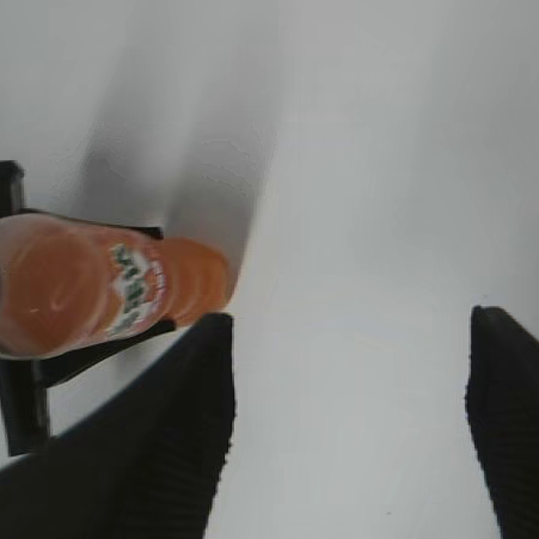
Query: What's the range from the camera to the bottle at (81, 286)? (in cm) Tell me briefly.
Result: The bottle at (81, 286) lies at roughly 23.1cm from the camera.
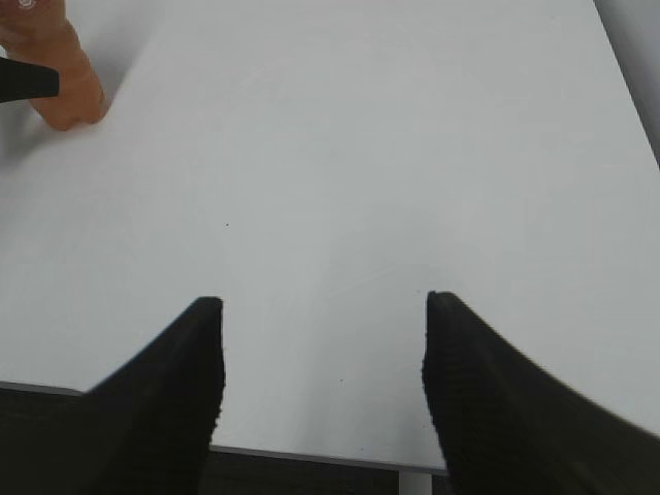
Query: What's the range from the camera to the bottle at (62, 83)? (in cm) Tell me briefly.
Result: The bottle at (62, 83) lies at roughly 42.2cm from the camera.
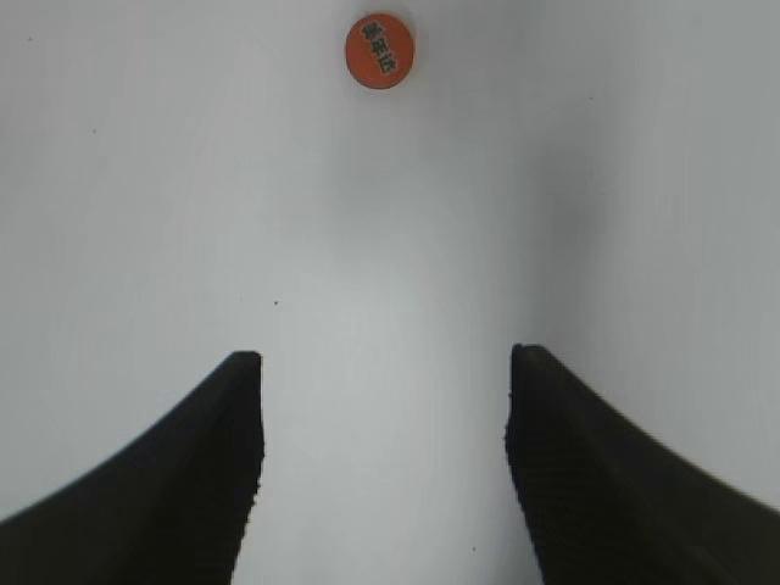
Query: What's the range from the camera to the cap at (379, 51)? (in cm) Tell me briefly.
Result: The cap at (379, 51) lies at roughly 24.6cm from the camera.
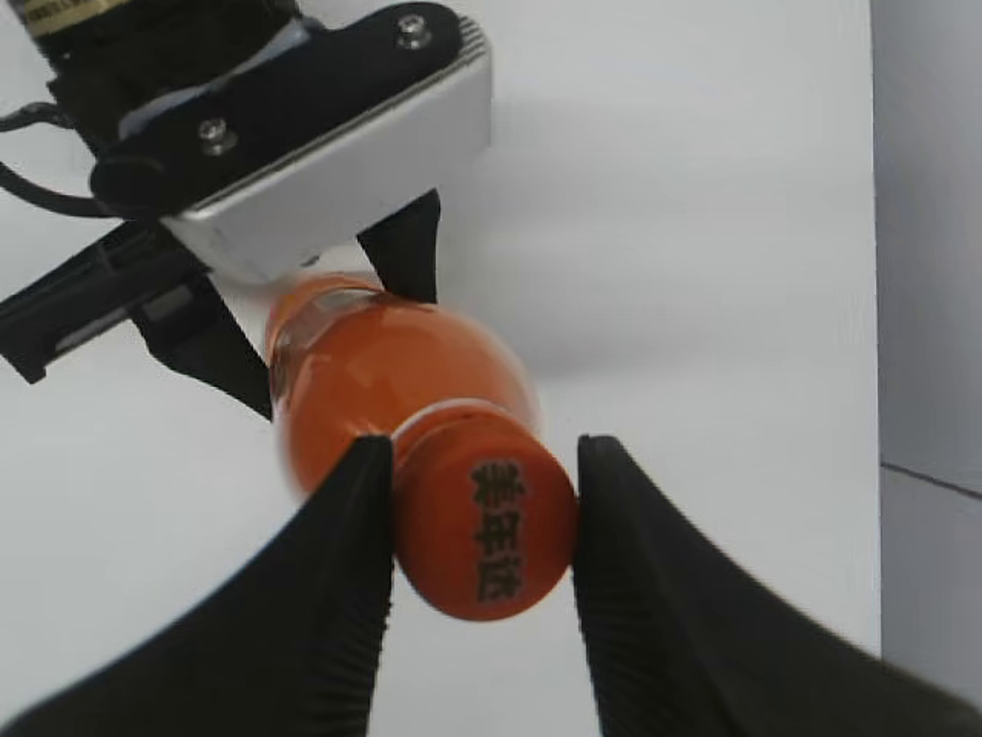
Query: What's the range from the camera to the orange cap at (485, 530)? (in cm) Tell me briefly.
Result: The orange cap at (485, 530) lies at roughly 11.1cm from the camera.
